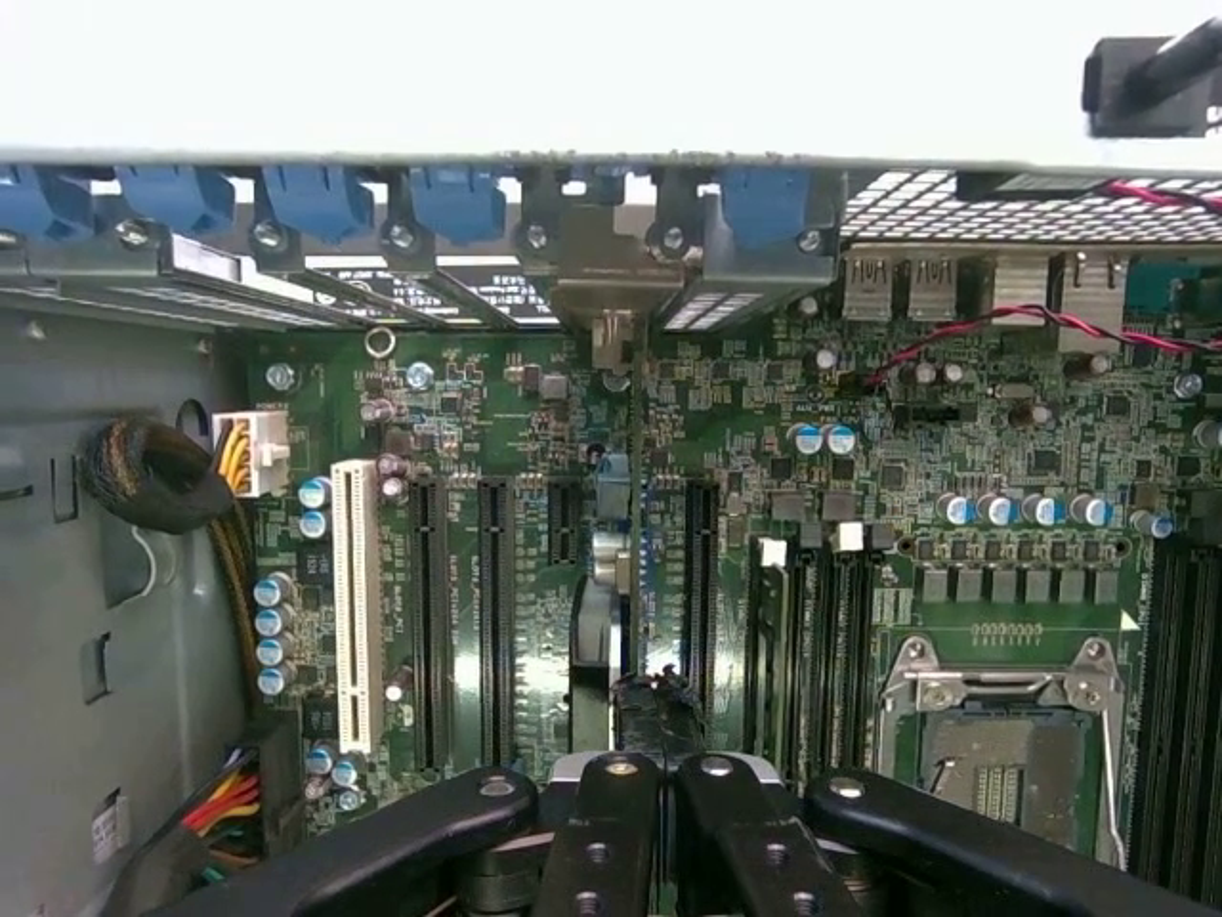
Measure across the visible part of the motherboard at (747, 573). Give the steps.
Real span ≈ 28.6 cm
Edges: (259, 552), (1205, 593)
Span in pixels = sqrt((1205 - 259)^2 + (593 - 552)^2) = 947 px
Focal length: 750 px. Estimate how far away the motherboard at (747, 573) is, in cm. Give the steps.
Depth = focal length * real span / span in pixels = 750 * 28.6 / 947 = 22.7 cm
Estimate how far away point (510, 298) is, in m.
0.158
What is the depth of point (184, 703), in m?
0.203
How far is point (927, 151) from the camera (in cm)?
7.1
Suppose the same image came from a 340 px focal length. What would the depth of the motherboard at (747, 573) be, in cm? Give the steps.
Depth = focal length * real span / span in pixels = 340 * 28.6 / 947 = 10.3 cm
